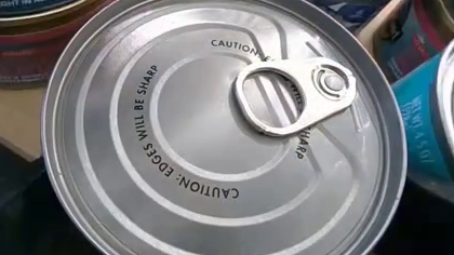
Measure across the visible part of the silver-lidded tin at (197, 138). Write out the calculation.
Actual span: about 8.4 cm
Edge pixels: (42, 138), (404, 138)
Span in the image = 404 - 42 = 362 px
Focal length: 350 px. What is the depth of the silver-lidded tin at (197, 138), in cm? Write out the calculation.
Depth = focal length * actual span / span in the image = 350 * 8.4 / 362 = 8.1 cm
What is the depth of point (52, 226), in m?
0.088
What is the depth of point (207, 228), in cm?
7.4
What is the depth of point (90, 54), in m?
0.090
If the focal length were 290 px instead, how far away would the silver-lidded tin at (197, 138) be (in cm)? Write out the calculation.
Depth = focal length * actual span / span in the image = 290 * 8.4 / 362 = 6.7 cm
